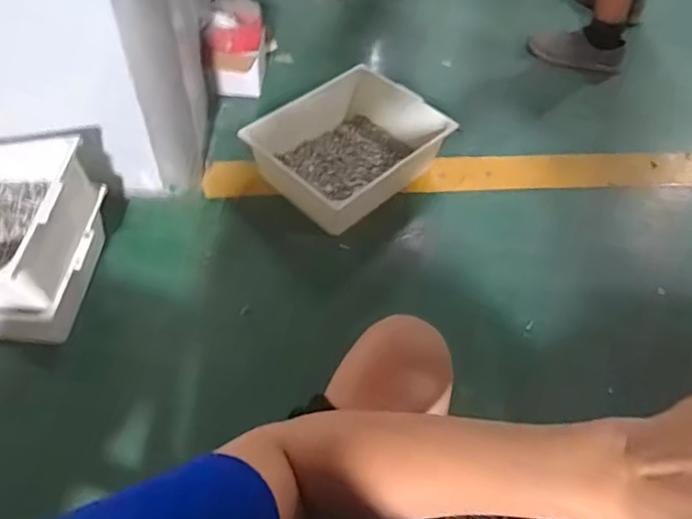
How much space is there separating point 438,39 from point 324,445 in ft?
4.620

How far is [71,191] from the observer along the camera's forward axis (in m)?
0.904

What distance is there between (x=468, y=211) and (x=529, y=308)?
24.2cm

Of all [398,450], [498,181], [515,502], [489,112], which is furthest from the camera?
[489,112]

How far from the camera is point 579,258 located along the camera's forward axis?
1026mm

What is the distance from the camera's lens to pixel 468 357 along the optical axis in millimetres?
948

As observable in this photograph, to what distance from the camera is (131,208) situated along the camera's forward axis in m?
1.146

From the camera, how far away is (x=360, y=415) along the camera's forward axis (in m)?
0.360

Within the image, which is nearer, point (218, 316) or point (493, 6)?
point (218, 316)

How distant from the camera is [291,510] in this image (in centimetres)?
34.5

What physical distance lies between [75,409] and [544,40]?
1489mm

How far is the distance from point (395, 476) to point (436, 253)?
0.866 m

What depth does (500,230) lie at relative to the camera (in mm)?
1142

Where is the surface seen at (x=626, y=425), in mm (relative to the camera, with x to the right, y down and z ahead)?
(141, 84, 285)

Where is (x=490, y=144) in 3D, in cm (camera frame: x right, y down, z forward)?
(37.5, -30.0, 147.8)

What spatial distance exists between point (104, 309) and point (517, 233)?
2.525ft

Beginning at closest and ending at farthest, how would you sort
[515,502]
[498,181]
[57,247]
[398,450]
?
[515,502]
[398,450]
[57,247]
[498,181]

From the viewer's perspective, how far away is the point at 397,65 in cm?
160.9

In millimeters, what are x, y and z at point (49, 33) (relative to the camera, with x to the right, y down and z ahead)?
(-501, -382, 961)

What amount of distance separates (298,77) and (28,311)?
93.4cm

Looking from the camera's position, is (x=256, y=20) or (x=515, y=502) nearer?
(x=515, y=502)

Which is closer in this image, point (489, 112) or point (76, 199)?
point (76, 199)

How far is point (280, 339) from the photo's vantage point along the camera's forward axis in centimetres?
95.6
